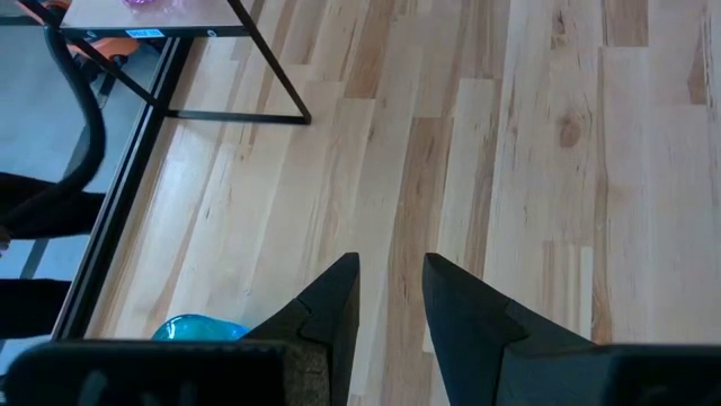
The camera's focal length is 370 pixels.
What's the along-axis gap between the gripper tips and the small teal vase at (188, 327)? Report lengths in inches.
5.4 inches.

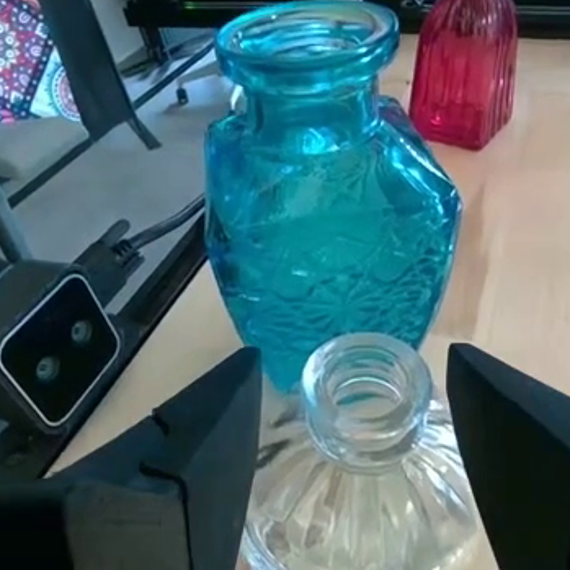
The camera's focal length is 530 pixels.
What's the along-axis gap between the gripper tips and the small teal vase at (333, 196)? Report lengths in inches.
1.4 inches.

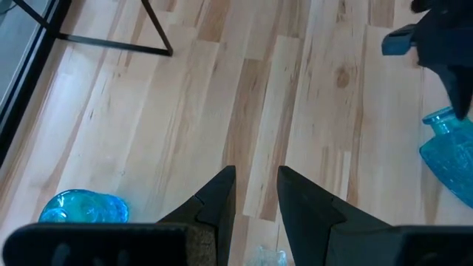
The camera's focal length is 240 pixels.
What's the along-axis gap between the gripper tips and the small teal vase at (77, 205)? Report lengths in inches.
4.5 inches.

